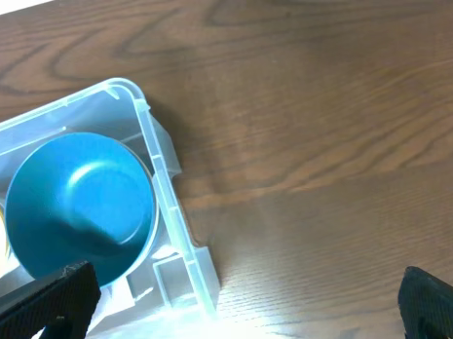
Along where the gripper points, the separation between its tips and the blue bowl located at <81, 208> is 11 in.
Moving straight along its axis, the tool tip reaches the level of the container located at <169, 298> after 9 in.
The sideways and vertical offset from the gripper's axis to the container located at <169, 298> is 4 in to the left and 10 in down.
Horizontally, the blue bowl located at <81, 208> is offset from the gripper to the left.
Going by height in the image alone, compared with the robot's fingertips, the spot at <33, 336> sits lower.
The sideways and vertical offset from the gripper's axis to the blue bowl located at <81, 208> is 8 in to the left and 5 in down.
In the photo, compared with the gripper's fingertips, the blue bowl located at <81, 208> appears higher.
